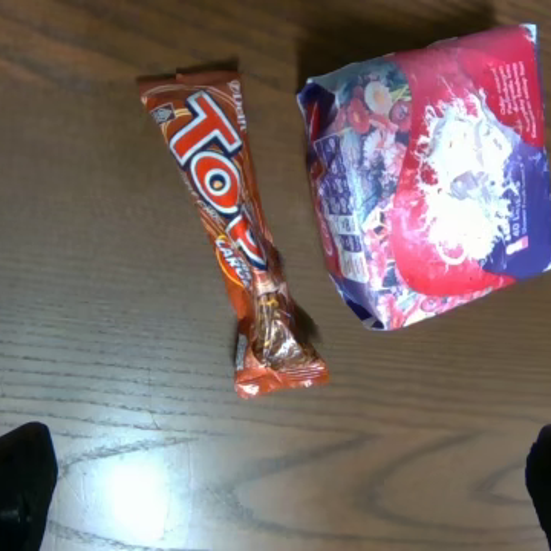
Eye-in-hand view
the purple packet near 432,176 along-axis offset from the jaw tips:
0.158 m.
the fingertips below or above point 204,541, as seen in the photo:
Above.
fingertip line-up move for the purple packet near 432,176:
0.067 m right and 0.012 m up.
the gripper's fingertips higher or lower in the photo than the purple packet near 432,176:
Lower.
